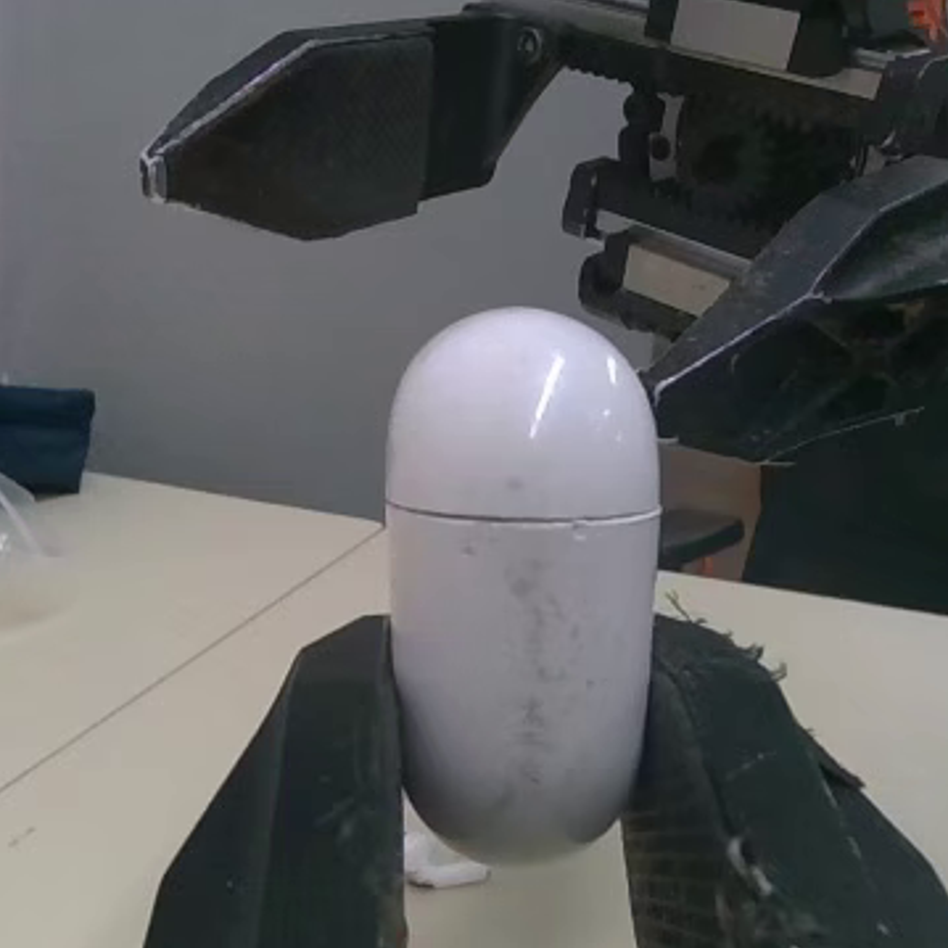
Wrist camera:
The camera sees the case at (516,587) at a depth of 3 in.
